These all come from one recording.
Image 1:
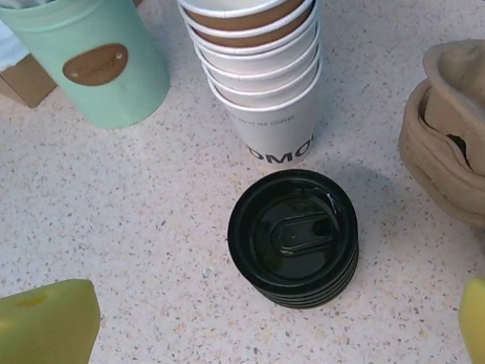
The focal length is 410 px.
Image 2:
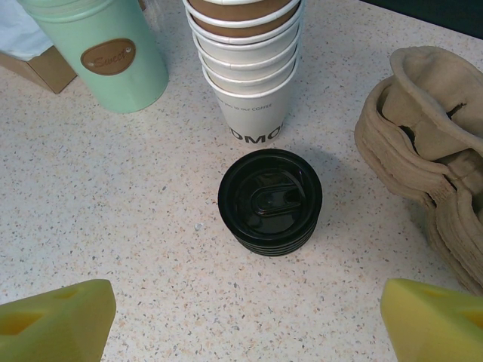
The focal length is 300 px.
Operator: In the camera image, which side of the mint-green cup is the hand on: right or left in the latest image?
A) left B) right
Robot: B
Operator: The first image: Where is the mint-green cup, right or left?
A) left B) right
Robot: A
